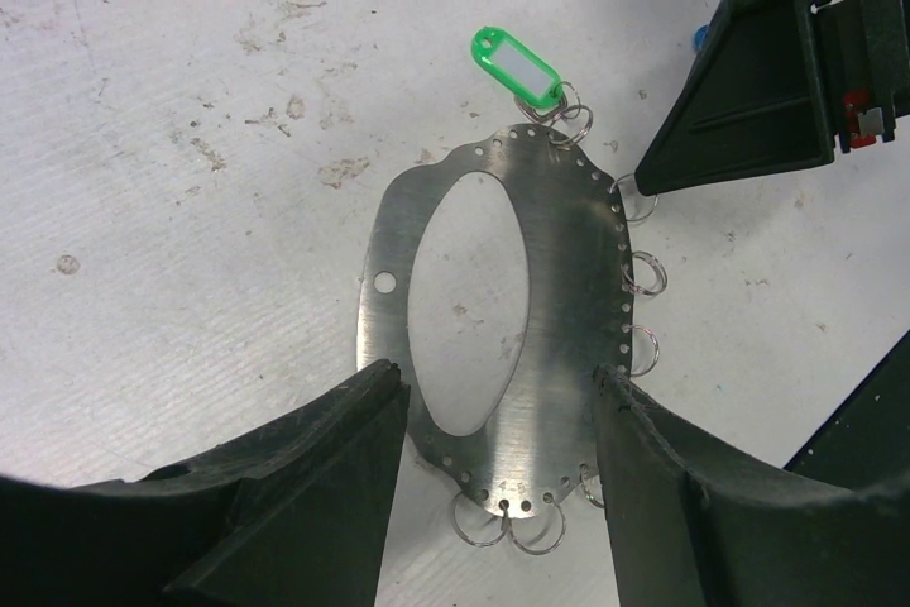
> How far forward of the tool tip is the tiny green-tagged key @ (503, 56), along the tool axis? Answer in a sentence.
The forward offset of the tiny green-tagged key @ (503, 56) from the gripper's fingertips along the approach axis is 0.176 m.
